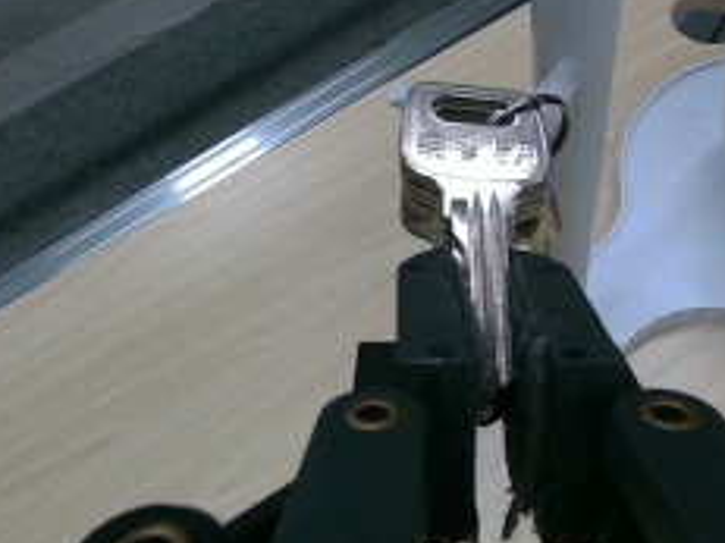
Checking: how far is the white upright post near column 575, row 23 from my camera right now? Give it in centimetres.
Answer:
around 14.9 cm
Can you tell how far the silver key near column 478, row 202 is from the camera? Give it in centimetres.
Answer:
around 12.4 cm
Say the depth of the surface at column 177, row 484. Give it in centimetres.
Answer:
around 33.9 cm
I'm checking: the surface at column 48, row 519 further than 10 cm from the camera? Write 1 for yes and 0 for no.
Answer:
1
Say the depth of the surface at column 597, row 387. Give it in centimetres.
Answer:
around 7.7 cm
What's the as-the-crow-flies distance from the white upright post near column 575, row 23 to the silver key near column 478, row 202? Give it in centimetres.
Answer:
around 5.7 cm
